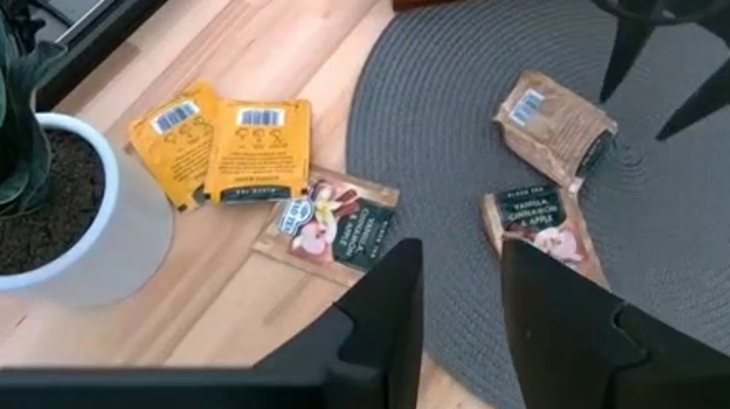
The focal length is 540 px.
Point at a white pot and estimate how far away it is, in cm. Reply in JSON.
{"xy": [111, 261], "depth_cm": 28.0}
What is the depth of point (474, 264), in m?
0.329
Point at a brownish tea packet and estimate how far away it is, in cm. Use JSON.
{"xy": [534, 215], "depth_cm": 33.8}
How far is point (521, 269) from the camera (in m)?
0.091
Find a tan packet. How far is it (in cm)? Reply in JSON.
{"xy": [324, 231], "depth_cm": 33.3}
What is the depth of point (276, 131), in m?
0.353
